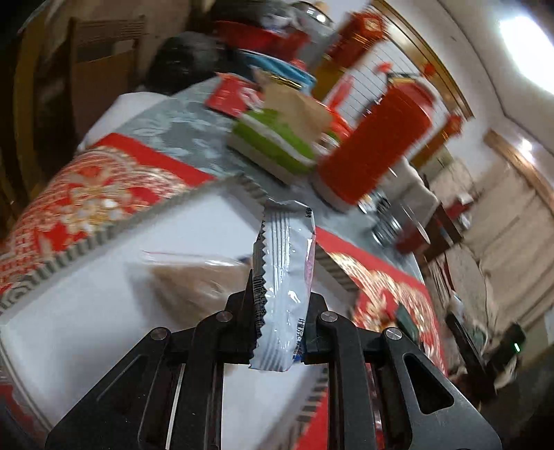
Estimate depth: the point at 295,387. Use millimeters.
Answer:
Around 164 mm.
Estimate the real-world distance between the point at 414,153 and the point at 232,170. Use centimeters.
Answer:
371.1 cm or so.
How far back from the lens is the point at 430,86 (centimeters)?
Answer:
Roughly 26.1 cm.
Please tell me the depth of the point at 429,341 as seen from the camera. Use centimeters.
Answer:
Around 35.0 cm.
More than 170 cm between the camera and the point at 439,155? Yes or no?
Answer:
Yes.
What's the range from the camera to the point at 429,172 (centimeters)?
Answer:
It's about 302.2 cm away.
